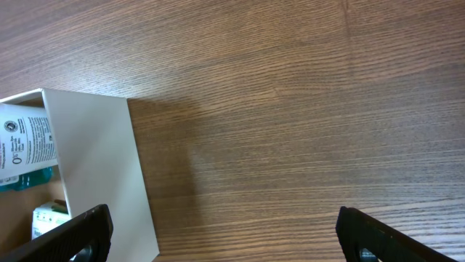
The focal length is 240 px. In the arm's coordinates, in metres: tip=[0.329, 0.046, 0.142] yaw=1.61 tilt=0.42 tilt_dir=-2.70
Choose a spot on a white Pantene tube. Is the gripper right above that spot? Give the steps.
White Pantene tube: pixel (27, 155)
Where the gripper would land: (256, 157)
Gap right in the picture ≈ -0.168 m
Gap up in the picture ≈ 0.011 m
Picture right, in the arm's axes = (cos(yaw), sin(yaw)) = (cos(1.61), sin(1.61)) = (-0.039, 0.999)
Picture up, in the arm's axes = (-sin(yaw), cos(yaw)) = (-0.999, -0.039)
Move = gap right * picture right + gap up * picture up = -0.168 * (-0.039, 0.999) + 0.011 * (-0.999, -0.039) = (-0.004, -0.168) m
Goal = tip + move = (0.329, 0.046) + (-0.004, -0.168) = (0.325, -0.122) m
Distance to move = sqrt((-0.004)^2 + (-0.168)^2) = 0.168 m
Lined up (within 0.02 m)? 0.168 >= 0.02, so no
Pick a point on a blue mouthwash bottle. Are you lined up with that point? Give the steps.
Blue mouthwash bottle: pixel (19, 182)
Where the gripper would land: (256, 157)
Gap right in the picture ≈ -0.260 m
Gap up in the picture ≈ -0.032 m
Picture right, in the arm's axes = (cos(yaw), sin(yaw)) = (cos(1.61), sin(1.61)) = (-0.039, 0.999)
Picture up, in the arm's axes = (-sin(yaw), cos(yaw)) = (-0.999, -0.039)
Move = gap right * picture right + gap up * picture up = -0.260 * (-0.039, 0.999) + (-0.032) * (-0.999, -0.039) = (0.042, -0.258) m
Goal = tip + move = (0.329, 0.046) + (0.042, -0.258) = (0.371, -0.212) m
Distance to move = sqrt(0.042^2 + (-0.258)^2) = 0.261 m
Lined up (within 0.02 m)? 0.261 >= 0.02, so no
